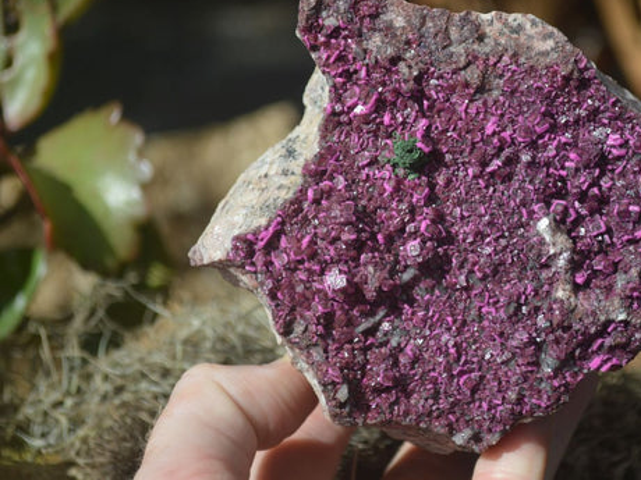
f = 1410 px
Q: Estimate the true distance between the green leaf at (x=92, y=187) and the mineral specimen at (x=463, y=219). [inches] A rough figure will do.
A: 6
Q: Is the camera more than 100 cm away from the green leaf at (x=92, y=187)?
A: No
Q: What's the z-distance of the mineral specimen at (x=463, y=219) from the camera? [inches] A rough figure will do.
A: 12
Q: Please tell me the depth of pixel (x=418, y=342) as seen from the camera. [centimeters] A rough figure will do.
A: 30
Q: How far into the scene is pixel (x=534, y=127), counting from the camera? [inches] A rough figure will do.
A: 12
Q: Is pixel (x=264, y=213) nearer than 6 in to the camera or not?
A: No
